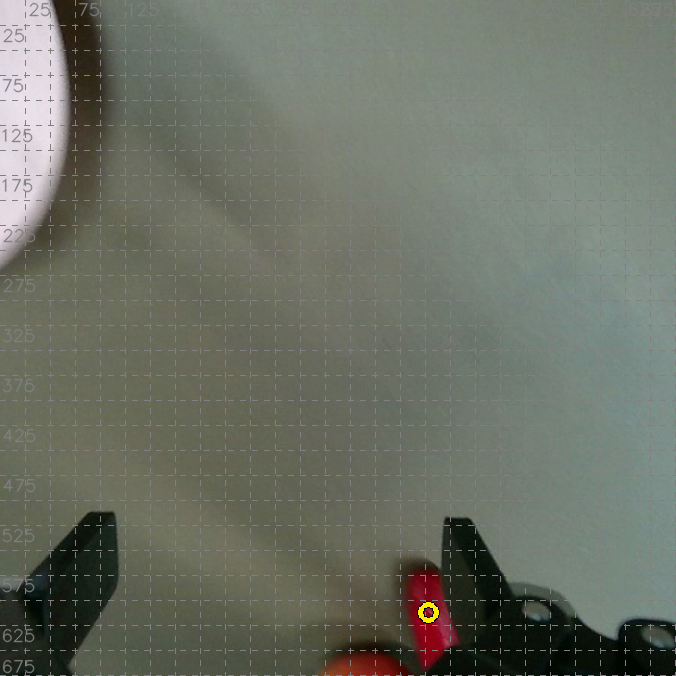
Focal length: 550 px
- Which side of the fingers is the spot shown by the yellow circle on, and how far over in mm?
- right: 79 mm
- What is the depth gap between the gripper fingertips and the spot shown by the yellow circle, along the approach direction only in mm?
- 162 mm
